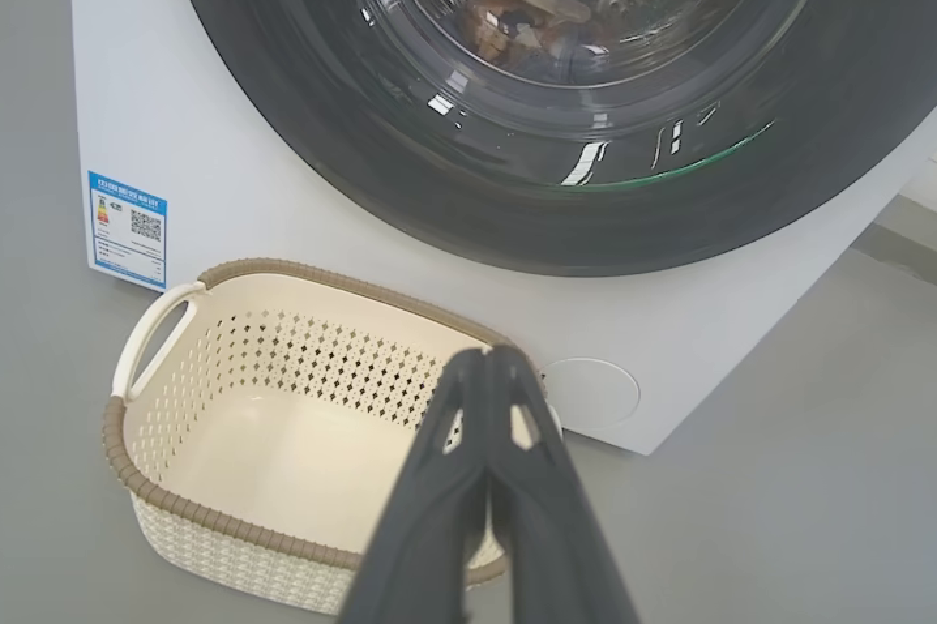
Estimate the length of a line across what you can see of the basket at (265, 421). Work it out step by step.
Physical size ≈ 22.9 cm
Endpoints: (177, 564), (352, 281)
Apparent size = √((352 − 177)² + (564 − 281)²) = 333 px
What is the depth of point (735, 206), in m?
0.414
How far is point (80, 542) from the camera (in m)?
0.431
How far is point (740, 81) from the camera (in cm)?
39.7
